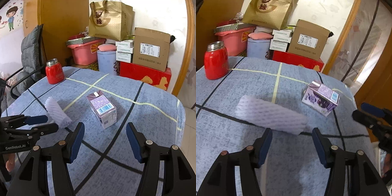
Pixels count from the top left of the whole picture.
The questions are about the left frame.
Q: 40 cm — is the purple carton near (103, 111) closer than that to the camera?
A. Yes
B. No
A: A
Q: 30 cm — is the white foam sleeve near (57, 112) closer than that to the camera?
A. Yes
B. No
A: A
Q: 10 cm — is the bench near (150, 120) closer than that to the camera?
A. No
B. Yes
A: A
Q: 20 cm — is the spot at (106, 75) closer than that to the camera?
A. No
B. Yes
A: A
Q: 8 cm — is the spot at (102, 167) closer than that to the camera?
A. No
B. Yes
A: A
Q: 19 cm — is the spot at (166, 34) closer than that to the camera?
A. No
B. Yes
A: A
